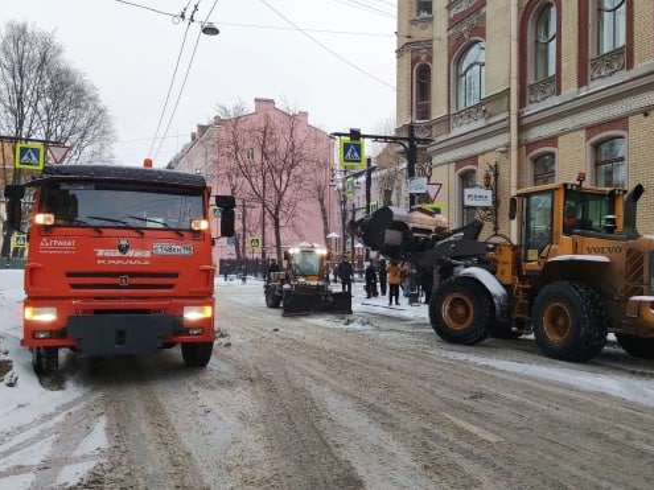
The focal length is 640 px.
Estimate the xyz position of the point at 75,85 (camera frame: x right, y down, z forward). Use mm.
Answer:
(-14990, -9570, 39437)

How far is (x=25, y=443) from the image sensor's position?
5418 mm

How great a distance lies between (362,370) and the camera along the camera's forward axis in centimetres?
876

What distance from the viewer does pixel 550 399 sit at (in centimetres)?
698

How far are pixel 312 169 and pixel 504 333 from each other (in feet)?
120

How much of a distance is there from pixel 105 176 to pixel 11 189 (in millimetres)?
1218

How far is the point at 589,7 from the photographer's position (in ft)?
53.7

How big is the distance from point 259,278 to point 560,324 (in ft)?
144

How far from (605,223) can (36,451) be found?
8633mm

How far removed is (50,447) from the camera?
5.30 meters

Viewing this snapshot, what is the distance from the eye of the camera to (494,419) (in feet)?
20.1

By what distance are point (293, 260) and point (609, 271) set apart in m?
13.5

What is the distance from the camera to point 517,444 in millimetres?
5299

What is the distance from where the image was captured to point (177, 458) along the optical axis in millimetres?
4981

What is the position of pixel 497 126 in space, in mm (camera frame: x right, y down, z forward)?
(5293, -3692, 19765)

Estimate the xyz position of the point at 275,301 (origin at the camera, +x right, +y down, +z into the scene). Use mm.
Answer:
(-1758, 1951, 22264)

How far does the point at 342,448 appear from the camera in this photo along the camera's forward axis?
17.0 feet

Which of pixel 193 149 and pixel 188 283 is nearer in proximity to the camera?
pixel 188 283

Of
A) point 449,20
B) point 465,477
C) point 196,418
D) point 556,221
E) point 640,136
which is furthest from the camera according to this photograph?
point 449,20

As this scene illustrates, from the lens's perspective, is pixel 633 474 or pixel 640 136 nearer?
pixel 633 474

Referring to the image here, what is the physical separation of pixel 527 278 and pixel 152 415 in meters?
7.03

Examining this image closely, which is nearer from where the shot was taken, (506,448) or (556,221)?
(506,448)

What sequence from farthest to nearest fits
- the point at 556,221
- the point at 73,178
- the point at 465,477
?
the point at 556,221, the point at 73,178, the point at 465,477
